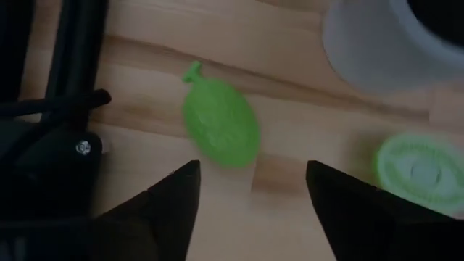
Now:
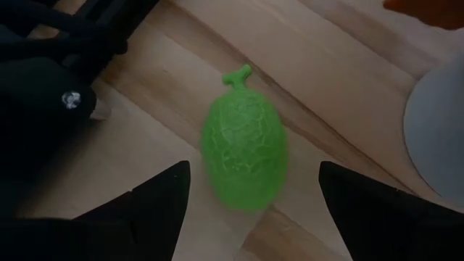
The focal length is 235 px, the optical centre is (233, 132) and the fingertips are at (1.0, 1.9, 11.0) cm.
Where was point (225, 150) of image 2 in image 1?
[208, 132]
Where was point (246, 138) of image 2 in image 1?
[219, 118]
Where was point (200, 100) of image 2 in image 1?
[175, 103]
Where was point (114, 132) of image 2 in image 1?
[123, 155]
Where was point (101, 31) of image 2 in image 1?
[79, 98]
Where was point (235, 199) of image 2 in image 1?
[231, 159]
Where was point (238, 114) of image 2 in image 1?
[206, 101]
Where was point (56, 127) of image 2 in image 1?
[82, 171]
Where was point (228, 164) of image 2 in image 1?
[215, 141]
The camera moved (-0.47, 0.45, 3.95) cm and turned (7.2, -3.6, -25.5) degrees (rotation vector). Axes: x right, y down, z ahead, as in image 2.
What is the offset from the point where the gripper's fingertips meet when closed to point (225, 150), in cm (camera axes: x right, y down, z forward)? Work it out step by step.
Match in image 1: (208, 132)
Lens distortion: small
Corrected for the turn = (208, 132) rotated by (-7.2, 3.6, 25.5) degrees = (218, 153)
Shift in x = 218 - 225 = -7 px, too small to triangulate
Depth ≈ 11.3 cm
Right of the camera = (x - centre x) · depth / focal length = (225 - 233) · 11.3 / 235 = -0.4 cm
Down from the camera = (y - centre y) · depth / focal length = (150 - 132) · 11.3 / 235 = 0.9 cm
Offset = (right, down, depth) - fingertips = (-0.4, 0.9, 11.3) - (1.0, 1.9, 11.0) = (-1.4, -1.0, 0.3) cm
Would closing now pinch that exact spot? maybe
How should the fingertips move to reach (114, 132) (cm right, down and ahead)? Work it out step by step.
Match in image 1: (123, 155)
Lens distortion: small
Corrected for the turn = (123, 155) rotated by (-7.2, 3.6, 25.5) degrees = (134, 137)
Shift in x = 134 - 114 = 20 px
Pixels from centre = 134 - 233 = -99 px
Depth = (focal length · move right - pixels from centre · move ahead) / shift = (235 · (-0.47) - (-99) · 3.95) / 20 = (-110.45 - (-391.05)) / 20 = 280.6 / 20 = 14.0 cm
Right of the camera = (x - centre x) · depth / focal length = (114 - 233) · 14.0 / 235 = -7.1 cm
Down from the camera = (y - centre y) · depth / focal length = (132 - 132) · 14.0 / 235 = 0.0 cm
Offset = (right, down, depth) - fingertips = (-7.1, 0.0, 14.0) - (1.0, 1.9, 11.0) = (-8.1, -1.9, 3.0) cm
Would closing now pinch that exact spot? no
